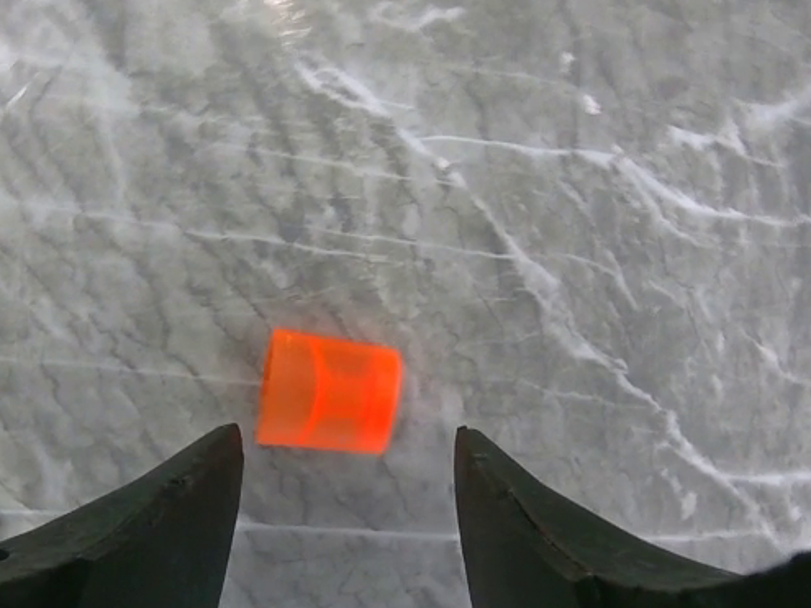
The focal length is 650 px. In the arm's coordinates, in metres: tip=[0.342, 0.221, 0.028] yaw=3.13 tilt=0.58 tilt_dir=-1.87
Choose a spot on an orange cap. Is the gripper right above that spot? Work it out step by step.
Orange cap: at (328, 389)
Spot straight below the gripper: (343, 438)
Error right in the image ≈ -0.004 m
Error up in the image ≈ 0.013 m
Image right, in the arm's axes = (cos(yaw), sin(yaw)) = (cos(3.13), sin(3.13)) = (-1.000, 0.012)
Image up, in the arm's axes = (-sin(yaw), cos(yaw)) = (-0.012, -1.000)
Move = error right × image right + error up × image up = -0.004 × (-1.000, 0.012) + 0.013 × (-0.012, -1.000) = (0.004, -0.013) m
Goal = tip + move = (0.342, 0.221) + (0.004, -0.013) = (0.346, 0.208) m
Length of the move = √(0.004² + (-0.013)²) = 0.014 m
Lined up (within 0.02 m)? 0.014 < 0.02, so yes
